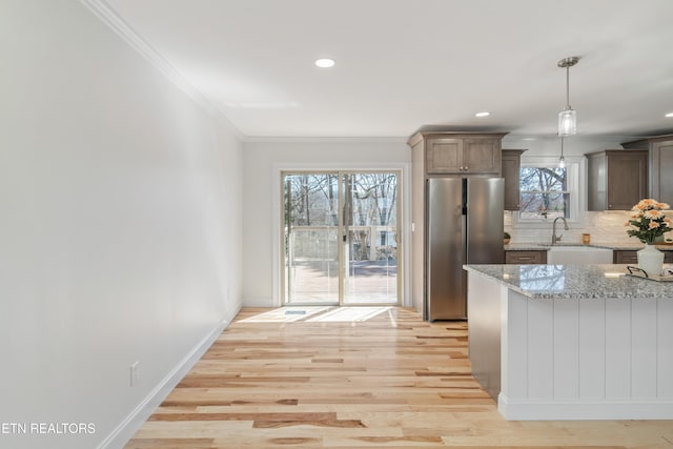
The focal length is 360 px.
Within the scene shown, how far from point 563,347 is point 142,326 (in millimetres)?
2743

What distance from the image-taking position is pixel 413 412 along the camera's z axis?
2.47m

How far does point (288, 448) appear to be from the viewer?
2.10 m

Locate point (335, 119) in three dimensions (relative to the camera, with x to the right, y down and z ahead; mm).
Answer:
(-6, -1218, 4168)

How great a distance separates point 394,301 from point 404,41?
3838 millimetres

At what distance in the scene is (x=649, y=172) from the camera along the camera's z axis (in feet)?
15.7

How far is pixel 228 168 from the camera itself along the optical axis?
4.41 metres

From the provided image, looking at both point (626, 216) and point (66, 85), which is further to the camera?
point (626, 216)

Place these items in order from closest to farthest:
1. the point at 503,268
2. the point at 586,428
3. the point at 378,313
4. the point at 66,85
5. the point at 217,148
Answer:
the point at 66,85 → the point at 586,428 → the point at 503,268 → the point at 217,148 → the point at 378,313

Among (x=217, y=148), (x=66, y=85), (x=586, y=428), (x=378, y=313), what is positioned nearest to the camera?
(x=66, y=85)

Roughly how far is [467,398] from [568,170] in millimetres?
4129

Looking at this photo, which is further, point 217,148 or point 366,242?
point 366,242

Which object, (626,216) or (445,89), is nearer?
(445,89)

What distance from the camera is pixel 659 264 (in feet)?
8.07

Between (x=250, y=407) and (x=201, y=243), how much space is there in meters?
1.58

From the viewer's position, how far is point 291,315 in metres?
4.79

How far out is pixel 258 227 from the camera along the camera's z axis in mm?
5191

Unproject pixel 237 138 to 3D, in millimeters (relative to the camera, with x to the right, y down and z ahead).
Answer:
(-1337, -1160, 4840)

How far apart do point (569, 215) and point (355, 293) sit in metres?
3.32

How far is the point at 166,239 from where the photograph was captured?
8.77 feet

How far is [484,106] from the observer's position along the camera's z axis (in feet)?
12.2

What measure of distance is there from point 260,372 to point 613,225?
525 cm

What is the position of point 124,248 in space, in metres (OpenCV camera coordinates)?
(-1.24, 0.14, 2.10)
